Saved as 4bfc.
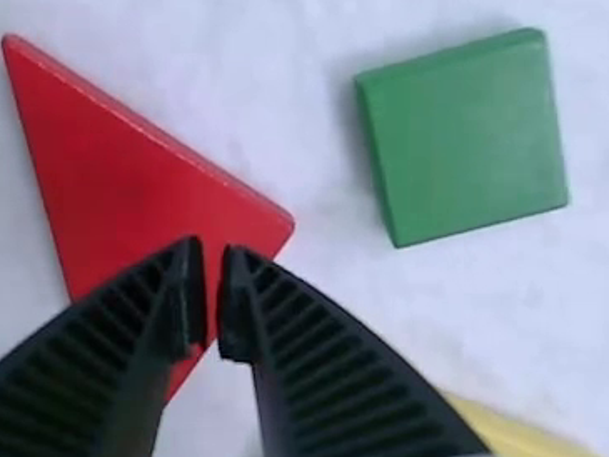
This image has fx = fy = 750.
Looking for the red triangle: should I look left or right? Left.
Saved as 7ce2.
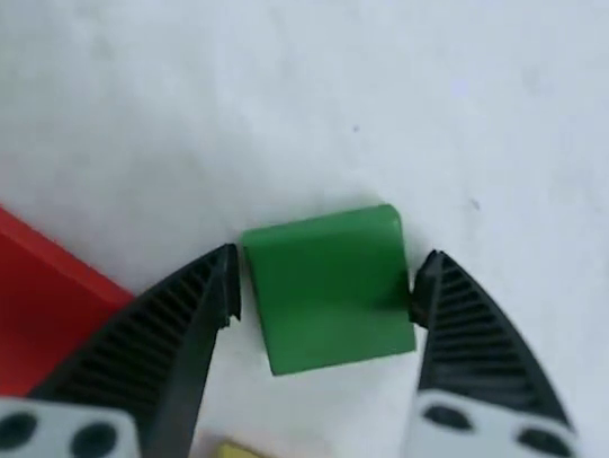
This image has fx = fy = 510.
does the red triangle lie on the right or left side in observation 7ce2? Left.
